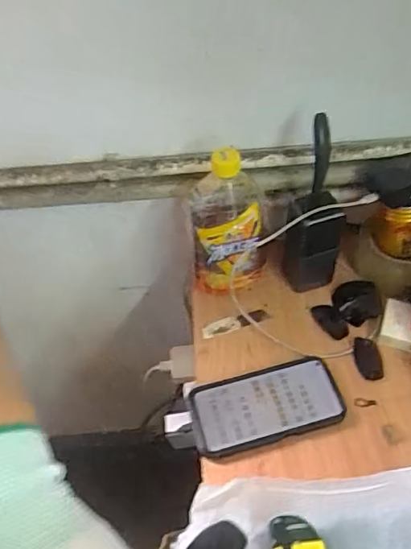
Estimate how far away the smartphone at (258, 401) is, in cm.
57.0
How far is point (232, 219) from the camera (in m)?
0.572
